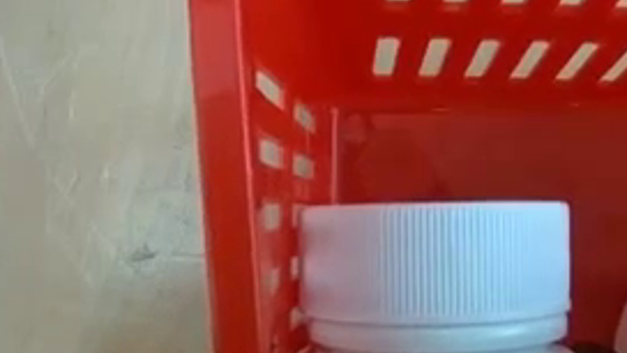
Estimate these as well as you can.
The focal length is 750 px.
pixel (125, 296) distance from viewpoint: 12.4 centimeters
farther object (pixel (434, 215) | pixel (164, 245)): pixel (164, 245)
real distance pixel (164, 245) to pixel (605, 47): 7.4 centimeters
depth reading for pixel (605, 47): 10.1 centimeters
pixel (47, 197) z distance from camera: 12.5 centimeters
